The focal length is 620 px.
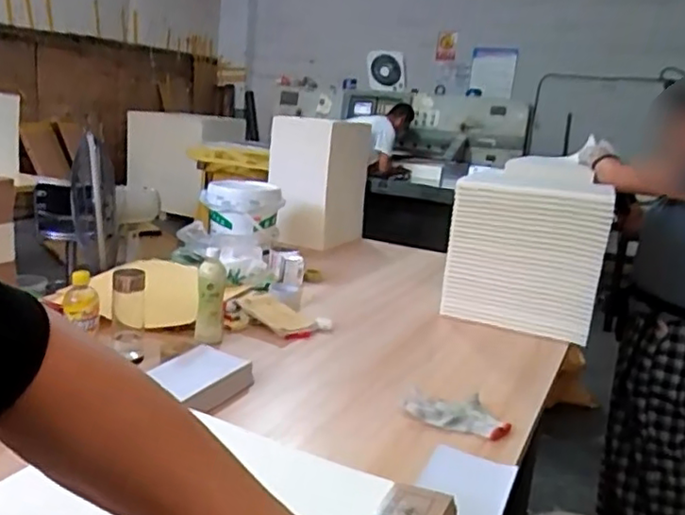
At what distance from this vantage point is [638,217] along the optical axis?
2.09m

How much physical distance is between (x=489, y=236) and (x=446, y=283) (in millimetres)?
178

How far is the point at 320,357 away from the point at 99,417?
1.09 m

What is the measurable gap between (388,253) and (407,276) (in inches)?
13.67

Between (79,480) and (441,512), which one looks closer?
(79,480)

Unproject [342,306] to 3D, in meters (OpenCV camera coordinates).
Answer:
(-0.002, 0.143, 1.826)

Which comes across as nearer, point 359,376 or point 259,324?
point 359,376

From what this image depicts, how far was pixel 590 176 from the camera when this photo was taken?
187.7 centimetres

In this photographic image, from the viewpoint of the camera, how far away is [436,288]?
200.5 centimetres

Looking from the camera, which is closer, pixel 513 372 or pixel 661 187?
pixel 513 372

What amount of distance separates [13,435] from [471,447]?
34.36 inches

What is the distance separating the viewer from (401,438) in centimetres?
109.4

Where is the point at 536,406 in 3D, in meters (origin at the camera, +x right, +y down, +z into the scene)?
(0.383, 0.297, 1.287)

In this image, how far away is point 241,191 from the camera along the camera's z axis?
6.419ft

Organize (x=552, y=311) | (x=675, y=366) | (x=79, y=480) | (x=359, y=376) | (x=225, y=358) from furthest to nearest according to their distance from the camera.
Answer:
(x=675, y=366) > (x=552, y=311) > (x=359, y=376) > (x=225, y=358) > (x=79, y=480)

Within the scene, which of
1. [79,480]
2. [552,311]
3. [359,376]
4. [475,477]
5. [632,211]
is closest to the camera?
[79,480]

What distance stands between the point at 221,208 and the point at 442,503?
1528 millimetres

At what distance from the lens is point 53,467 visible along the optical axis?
0.35 m

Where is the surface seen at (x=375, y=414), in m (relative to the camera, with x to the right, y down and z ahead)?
(0.060, 0.290, 1.171)

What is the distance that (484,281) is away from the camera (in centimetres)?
171.4

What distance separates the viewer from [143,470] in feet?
1.11

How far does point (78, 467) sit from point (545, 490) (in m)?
2.44

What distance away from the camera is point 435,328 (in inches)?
65.80
